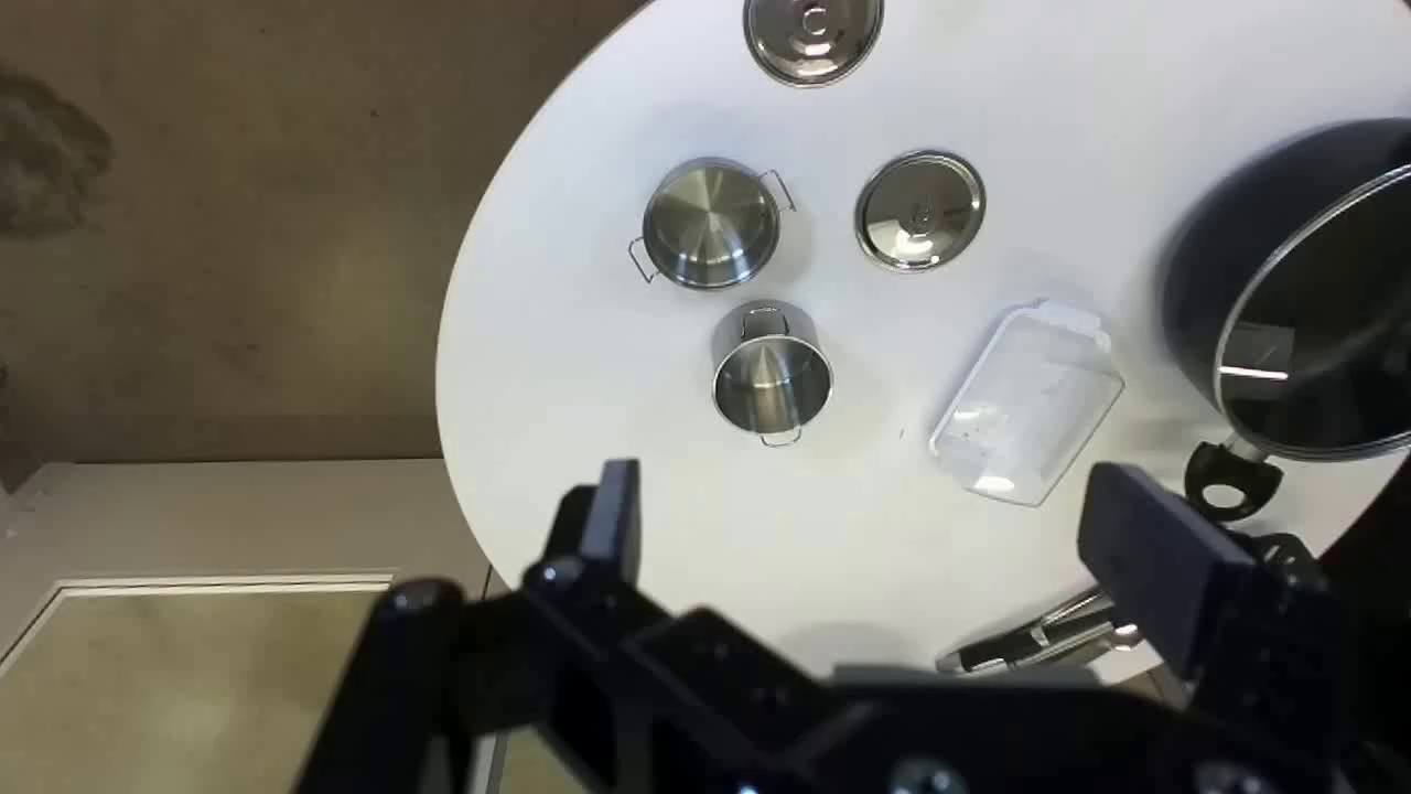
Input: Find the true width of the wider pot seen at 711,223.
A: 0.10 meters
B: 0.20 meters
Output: A
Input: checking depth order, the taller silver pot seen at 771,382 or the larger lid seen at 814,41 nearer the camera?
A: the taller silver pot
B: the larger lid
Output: B
